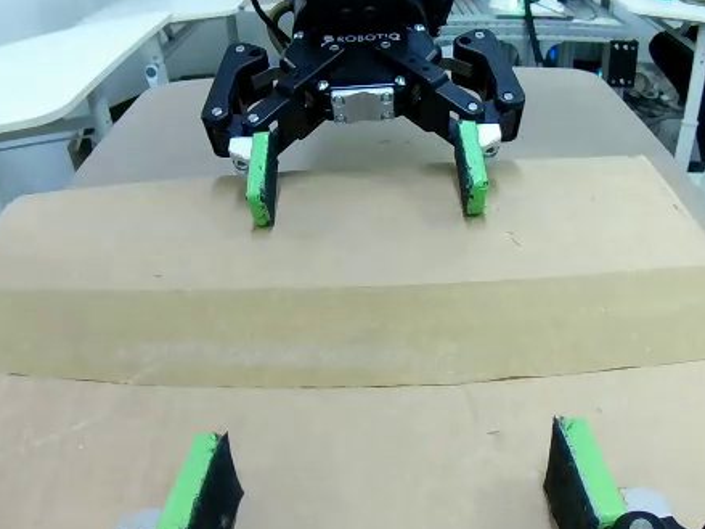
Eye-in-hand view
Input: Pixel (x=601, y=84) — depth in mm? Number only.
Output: 662
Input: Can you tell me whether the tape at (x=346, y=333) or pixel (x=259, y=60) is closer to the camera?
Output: tape at (x=346, y=333)
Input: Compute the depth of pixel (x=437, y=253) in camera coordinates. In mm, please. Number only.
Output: 232
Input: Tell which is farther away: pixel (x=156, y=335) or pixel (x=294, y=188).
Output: pixel (x=294, y=188)
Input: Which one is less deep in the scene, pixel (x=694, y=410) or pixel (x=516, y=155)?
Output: pixel (x=694, y=410)
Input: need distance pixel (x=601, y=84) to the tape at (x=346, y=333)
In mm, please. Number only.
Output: 611
